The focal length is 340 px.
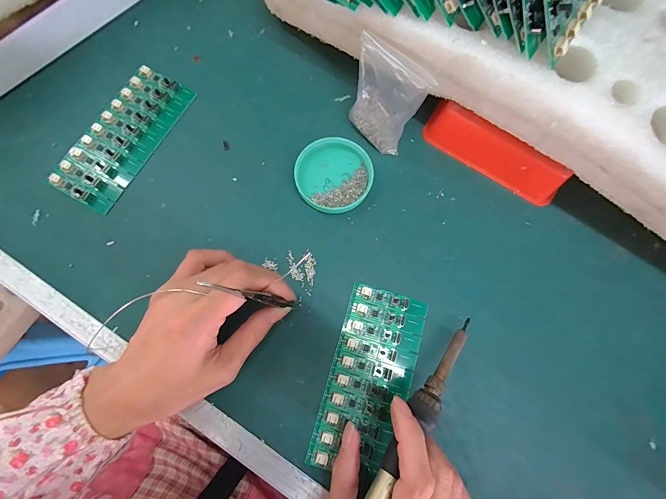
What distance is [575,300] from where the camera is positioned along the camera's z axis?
0.947ft

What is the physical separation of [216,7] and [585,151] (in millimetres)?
358

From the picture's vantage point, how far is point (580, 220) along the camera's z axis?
30.4 centimetres

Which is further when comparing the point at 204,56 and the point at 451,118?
the point at 204,56

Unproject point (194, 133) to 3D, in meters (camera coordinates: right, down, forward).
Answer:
(-0.126, -0.106, 0.311)

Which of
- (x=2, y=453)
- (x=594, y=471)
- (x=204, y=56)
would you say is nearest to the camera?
(x=2, y=453)

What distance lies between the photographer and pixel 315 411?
0.852 ft

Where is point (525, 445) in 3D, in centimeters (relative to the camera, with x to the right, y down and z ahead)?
(14.9, 15.1, 26.2)

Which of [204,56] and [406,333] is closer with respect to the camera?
[406,333]

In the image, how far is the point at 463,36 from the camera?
22.5 centimetres

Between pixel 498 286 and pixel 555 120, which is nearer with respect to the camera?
pixel 555 120

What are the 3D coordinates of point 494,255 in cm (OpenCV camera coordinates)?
(14.0, 0.6, 29.5)

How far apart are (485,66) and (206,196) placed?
23.7cm

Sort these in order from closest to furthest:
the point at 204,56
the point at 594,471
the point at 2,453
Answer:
the point at 2,453, the point at 594,471, the point at 204,56

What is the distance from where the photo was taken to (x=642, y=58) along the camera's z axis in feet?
0.707

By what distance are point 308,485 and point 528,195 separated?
29.7 centimetres

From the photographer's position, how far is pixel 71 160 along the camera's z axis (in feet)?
0.967

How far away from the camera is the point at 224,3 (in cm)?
34.5

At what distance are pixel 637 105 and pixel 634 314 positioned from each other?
0.565ft

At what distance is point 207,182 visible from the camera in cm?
30.2

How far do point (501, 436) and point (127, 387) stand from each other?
0.268 meters

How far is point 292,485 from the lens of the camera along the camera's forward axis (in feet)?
0.802

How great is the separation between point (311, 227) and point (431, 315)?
12.4cm
